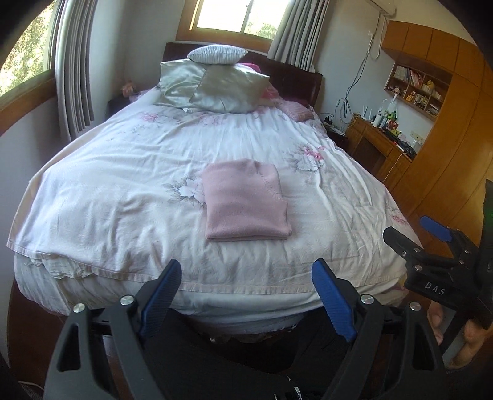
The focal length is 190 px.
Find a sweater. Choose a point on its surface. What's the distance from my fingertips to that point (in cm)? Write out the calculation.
Where the fingertips would meet: pixel (245, 258), depth: about 13.1 cm
Sweater: pixel (245, 203), depth: about 48.8 cm
Forward = object depth - fingertip depth = 48.8 - 13.1 = 35.7 cm
Right of the fingertips: about -0.2 cm
Down from the fingertips: about -4.9 cm
Distance = sqrt(forward^2 + right^2 + down^2) = sqrt(35.7^2 + (-0.2)^2 + (-4.9)^2) = 36.0 cm
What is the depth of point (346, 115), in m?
2.18
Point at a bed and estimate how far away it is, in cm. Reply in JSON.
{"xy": [123, 191], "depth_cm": 43.5}
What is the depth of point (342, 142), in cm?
211.9
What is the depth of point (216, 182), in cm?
51.0
